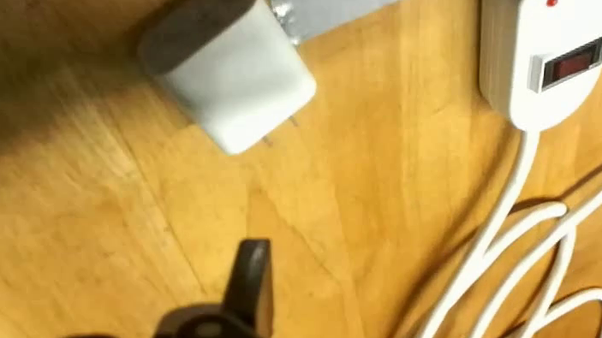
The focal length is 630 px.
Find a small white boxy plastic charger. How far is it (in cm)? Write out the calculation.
Position in the image: (217, 53)
Opposite edges: (178, 5), (282, 121)
Span in the image = √((282 − 178)² + (121 − 5)²) = 156 px
Real span ≈ 4.9 cm
Distance from the camera = focal length × real span / span in the image = 630 × 4.9 / 156 = 19.8 cm
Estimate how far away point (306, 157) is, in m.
0.274
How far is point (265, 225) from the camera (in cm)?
29.0
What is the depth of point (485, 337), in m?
0.492
